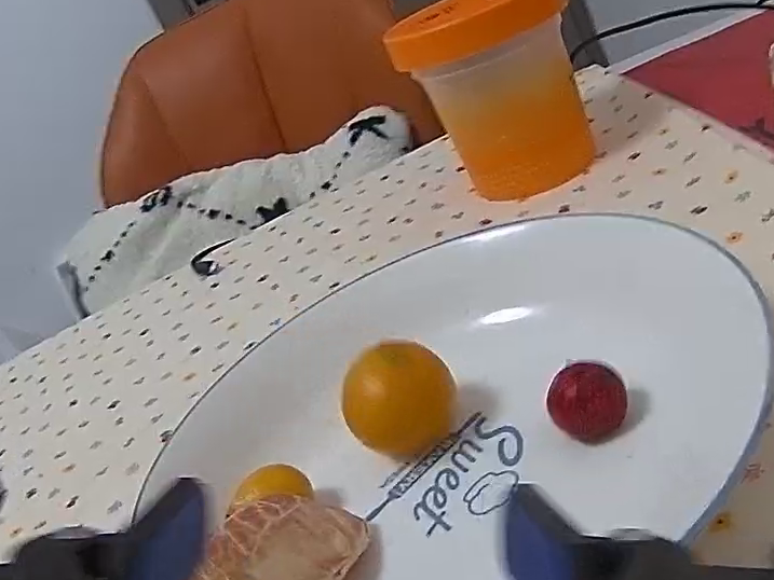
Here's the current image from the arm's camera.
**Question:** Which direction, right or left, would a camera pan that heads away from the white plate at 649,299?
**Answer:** left

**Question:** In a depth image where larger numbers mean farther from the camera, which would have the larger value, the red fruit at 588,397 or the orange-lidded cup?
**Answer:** the orange-lidded cup

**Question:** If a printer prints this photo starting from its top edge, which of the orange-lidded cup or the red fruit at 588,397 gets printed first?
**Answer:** the orange-lidded cup

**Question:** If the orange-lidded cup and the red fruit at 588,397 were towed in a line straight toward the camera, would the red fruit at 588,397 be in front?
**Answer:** yes

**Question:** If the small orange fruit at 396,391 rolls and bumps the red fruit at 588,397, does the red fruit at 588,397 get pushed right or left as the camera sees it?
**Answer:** right

